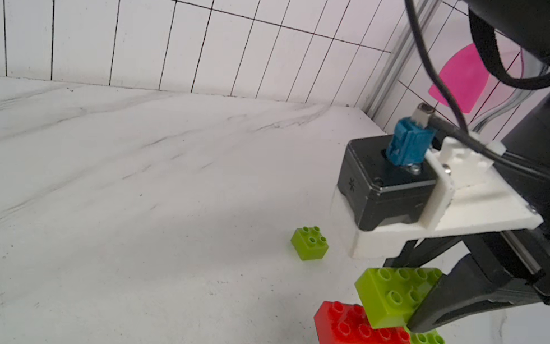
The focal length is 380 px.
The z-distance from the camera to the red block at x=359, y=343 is 10 inches.
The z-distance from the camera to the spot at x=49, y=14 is 19 inches.
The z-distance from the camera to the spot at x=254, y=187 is 19 inches.
